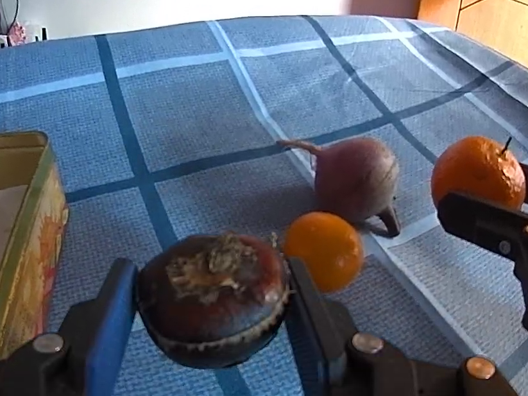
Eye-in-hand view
Question: Where along the depth axis is the dark brown fruit @ column 213, row 296, counting from the camera (centimeters)? Roughly is fine.
Answer: Depth: 9 cm.

Question: Planning a pinch grasp on the dark brown fruit @ column 213, row 296: how wide is it (centimeters)? Roughly is fine.
Answer: About 4 cm, judging by the image.

Question: For this image, determine the depth of the cloth @ column 163, row 126. (Unit: centimeters) Roughly is fine.
Answer: 29 cm, roughly.

